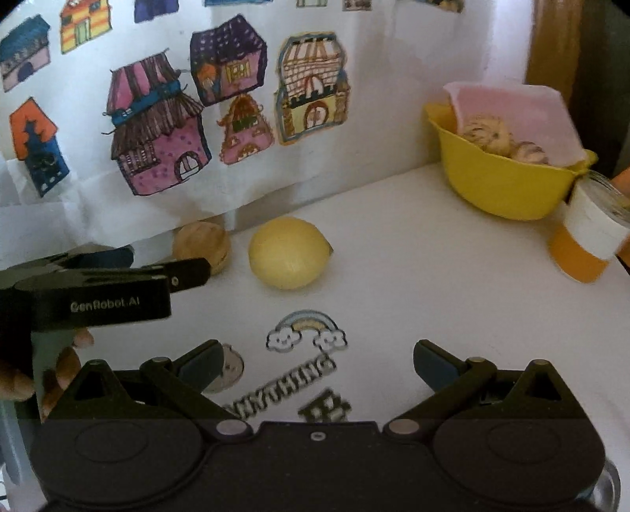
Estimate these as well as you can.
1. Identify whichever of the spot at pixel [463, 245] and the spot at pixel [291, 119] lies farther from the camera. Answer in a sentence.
Out of the spot at pixel [463, 245] and the spot at pixel [291, 119], the one further from the camera is the spot at pixel [463, 245].
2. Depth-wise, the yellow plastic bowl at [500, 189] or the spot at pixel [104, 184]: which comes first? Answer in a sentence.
Between the yellow plastic bowl at [500, 189] and the spot at pixel [104, 184], the one closer to the camera is the spot at pixel [104, 184].
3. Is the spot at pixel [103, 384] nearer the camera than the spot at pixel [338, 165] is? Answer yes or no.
yes
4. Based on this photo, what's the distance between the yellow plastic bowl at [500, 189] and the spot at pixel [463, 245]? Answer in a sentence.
The spot at pixel [463, 245] lies at a distance from the yellow plastic bowl at [500, 189] of about 7.3cm.
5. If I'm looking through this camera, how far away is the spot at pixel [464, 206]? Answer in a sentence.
In this image, the depth of the spot at pixel [464, 206] is roughly 31.7cm.
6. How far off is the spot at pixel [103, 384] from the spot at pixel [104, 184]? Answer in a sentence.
The actual distance between the spot at pixel [104, 184] and the spot at pixel [103, 384] is close to 19.2cm.
